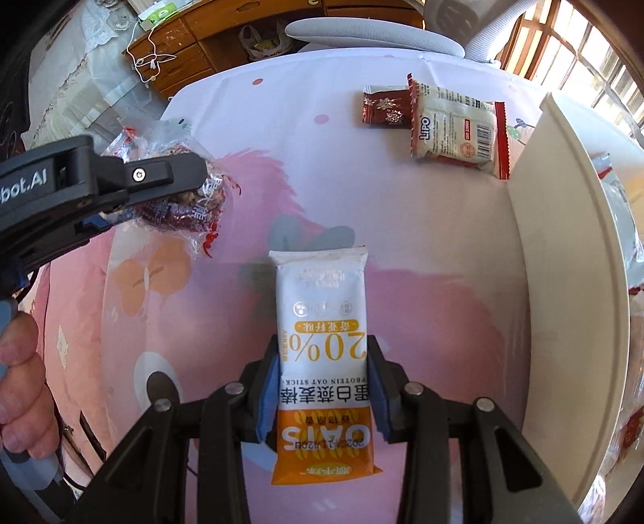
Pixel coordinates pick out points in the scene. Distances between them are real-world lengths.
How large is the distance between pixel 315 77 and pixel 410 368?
0.277 meters

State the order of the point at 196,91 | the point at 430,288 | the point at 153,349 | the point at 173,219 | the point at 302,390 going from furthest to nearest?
1. the point at 196,91
2. the point at 153,349
3. the point at 430,288
4. the point at 173,219
5. the point at 302,390

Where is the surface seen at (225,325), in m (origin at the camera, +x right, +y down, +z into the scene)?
(-0.069, 0.034, 0.162)

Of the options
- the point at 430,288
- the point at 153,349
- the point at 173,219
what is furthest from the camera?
the point at 153,349

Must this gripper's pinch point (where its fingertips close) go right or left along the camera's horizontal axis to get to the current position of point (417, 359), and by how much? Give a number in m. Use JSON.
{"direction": "right", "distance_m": 0.057}

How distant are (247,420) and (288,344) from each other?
0.138ft

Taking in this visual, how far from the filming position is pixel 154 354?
0.556 feet

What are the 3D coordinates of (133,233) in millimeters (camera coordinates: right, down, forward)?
(-199, -47, 199)

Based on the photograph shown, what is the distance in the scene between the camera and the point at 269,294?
160 mm

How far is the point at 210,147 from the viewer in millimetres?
197

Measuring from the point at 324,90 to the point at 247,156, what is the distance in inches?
4.02

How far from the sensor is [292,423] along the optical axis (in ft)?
0.304

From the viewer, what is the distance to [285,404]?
9.6cm

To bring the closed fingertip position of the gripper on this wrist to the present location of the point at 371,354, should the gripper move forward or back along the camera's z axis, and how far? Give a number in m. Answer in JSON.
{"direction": "back", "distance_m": 0.028}

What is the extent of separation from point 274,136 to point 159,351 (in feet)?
0.685

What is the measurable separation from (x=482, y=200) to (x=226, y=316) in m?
0.203

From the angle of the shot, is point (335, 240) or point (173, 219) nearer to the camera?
point (173, 219)

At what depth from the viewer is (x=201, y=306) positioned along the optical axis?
6.60 inches

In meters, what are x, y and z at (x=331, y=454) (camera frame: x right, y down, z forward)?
(0.004, 0.076, 0.087)

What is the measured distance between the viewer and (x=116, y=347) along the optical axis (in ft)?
0.594

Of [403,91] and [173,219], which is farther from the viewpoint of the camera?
[403,91]

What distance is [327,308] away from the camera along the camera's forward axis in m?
0.111

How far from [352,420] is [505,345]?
0.375 ft

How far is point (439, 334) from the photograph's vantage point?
0.136 meters

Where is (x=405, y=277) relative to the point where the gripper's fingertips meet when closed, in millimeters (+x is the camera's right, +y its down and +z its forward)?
(50, -37, 17)

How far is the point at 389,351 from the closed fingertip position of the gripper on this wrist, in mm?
41

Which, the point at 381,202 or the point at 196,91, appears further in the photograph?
the point at 196,91
